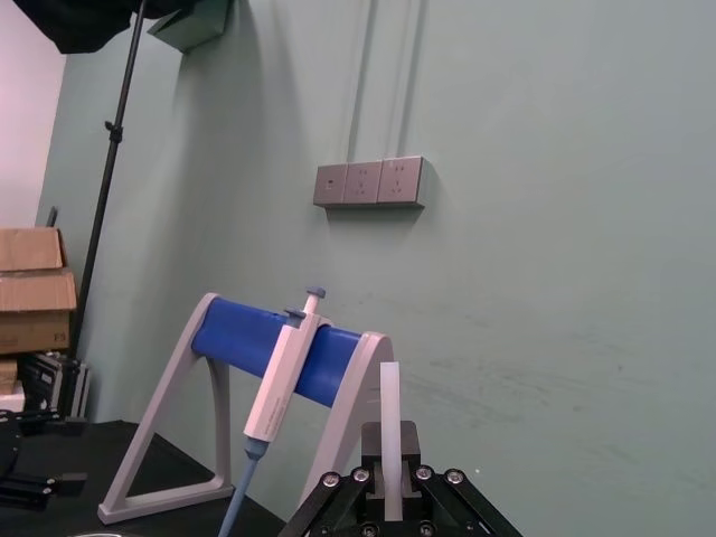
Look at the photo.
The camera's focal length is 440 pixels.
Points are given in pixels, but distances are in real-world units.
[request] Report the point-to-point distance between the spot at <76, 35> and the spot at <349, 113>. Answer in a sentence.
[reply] A string stretched from the spot at <76, 35> to the spot at <349, 113> would measure 74.9cm.
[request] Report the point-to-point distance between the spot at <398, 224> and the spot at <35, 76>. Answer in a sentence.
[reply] A string stretched from the spot at <398, 224> to the spot at <35, 76> would measure 235.0cm.
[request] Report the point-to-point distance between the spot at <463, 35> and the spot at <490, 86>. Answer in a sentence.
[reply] A string stretched from the spot at <463, 35> to the spot at <490, 86> would measure 13.0cm.
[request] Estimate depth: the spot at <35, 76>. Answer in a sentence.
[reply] The spot at <35, 76> is at a depth of 219.0cm.
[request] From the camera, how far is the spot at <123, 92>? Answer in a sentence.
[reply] The spot at <123, 92> appears at a camera distance of 107.7cm.
